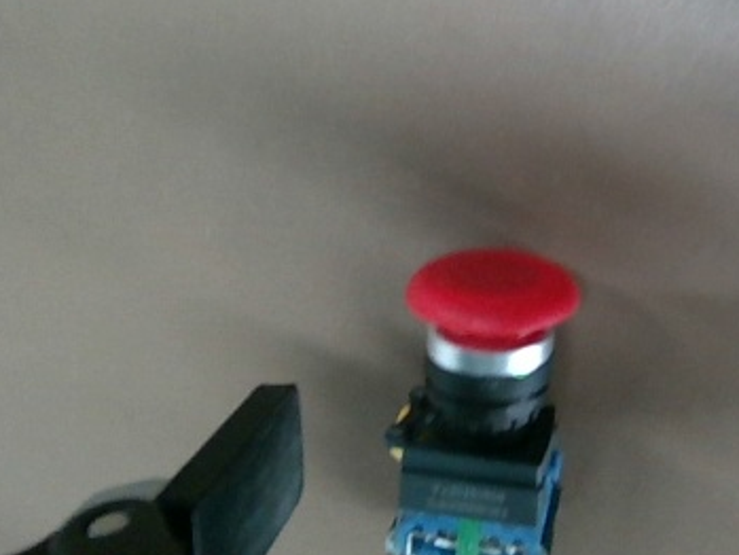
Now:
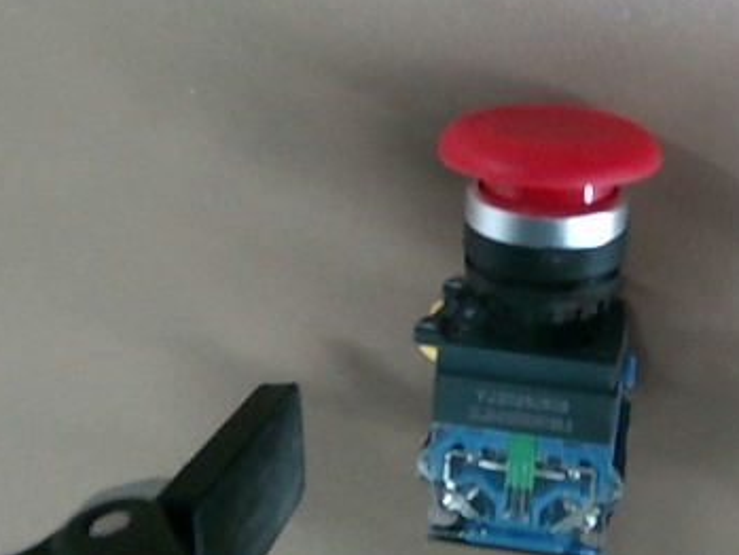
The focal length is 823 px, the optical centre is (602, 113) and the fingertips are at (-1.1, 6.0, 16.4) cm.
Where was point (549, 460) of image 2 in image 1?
[490, 540]
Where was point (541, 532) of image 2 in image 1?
out of view
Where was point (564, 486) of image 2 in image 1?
out of view
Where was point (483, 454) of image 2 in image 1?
[438, 534]
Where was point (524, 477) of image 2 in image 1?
[470, 553]
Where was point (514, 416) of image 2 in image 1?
[461, 505]
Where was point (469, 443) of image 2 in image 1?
[426, 526]
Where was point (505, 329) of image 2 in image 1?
[455, 435]
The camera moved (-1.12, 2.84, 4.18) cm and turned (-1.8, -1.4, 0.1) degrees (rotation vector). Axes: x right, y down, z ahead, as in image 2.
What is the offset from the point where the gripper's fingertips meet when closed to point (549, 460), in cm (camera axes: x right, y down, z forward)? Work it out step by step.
Match in image 1: (490, 540)
Lens distortion: small
Without the rotation = (490, 540) rotated by (1.8, 1.4, -0.1) degrees = (513, 507)
Disparity in y = 507 - 460 = 47 px
Pixels from centre = 507 - 113 = 394 px
Depth = (focal length × move down - pixels from centre × move ahead) / disparity = (823 × 2.84 - 394 × 4.18) / 47 = (2337.32 - 1646.92) / 47 = 690.4 / 47 = 14.7 cm
Right of the camera = (x - centre x) × depth / focal length = (549 - 602) × 14.7 / 823 = -0.9 cm
Down from the camera = (y - centre y) × depth / focal length = (460 - 113) × 14.7 / 823 = 6.2 cm
Offset = (right, down, depth) - fingertips = (-0.9, 6.2, 14.7) - (-1.1, 6.0, 16.4) = (0.2, 0.2, -1.7) cm
Is that point where the fingertips would close? yes
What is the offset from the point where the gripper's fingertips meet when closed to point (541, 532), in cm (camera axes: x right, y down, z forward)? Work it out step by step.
Match in image 1: out of view, so can't triangulate
Depth ≈ 14.8 cm
Right of the camera = (x - centre x) × depth / focal length = (541 - 602) × 14.8 / 823 = -1.1 cm
Down from the camera = (y - centre y) × depth / focal length = (532 - 113) × 14.8 / 823 = 7.5 cm
Offset = (right, down, depth) - fingertips = (-1.1, 7.5, 14.8) - (-1.1, 6.0, 16.4) = (0.0, 1.5, -1.6) cm
Is that point where the fingertips would close? maybe
